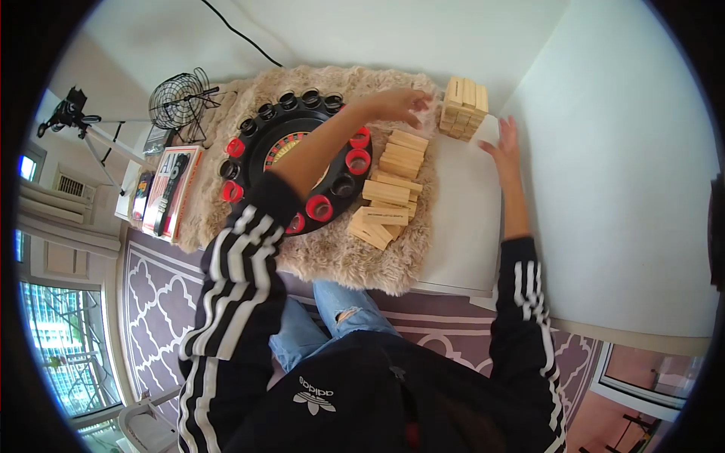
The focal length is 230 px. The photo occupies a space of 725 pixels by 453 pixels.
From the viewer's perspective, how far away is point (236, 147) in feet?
1.203

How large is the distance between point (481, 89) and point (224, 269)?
0.457 meters

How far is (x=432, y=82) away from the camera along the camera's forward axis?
0.421 meters

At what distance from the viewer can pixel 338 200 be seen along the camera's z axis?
359 millimetres

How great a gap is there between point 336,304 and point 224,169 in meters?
0.434

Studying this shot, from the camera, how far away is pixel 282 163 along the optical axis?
237 mm

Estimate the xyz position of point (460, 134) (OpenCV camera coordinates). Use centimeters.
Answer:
(17.6, -19.8, 41.4)

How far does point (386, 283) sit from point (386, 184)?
0.156m

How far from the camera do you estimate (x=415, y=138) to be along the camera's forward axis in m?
0.402

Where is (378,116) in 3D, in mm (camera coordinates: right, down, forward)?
(7, -154, 282)

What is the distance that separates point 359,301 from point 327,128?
0.477m

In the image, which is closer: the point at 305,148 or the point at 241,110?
the point at 305,148

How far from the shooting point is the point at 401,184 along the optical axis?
0.340 meters

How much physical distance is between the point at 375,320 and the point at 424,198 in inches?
13.55

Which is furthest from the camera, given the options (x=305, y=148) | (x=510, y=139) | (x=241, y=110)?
(x=241, y=110)

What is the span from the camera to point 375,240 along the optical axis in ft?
1.187

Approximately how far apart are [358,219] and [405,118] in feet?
0.567

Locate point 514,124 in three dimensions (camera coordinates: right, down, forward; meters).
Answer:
(0.287, -0.218, 0.366)

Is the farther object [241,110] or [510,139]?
[241,110]

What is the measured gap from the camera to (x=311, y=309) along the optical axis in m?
0.716

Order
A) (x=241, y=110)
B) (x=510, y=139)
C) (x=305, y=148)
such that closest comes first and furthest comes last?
(x=305, y=148), (x=510, y=139), (x=241, y=110)

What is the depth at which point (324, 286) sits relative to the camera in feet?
2.159
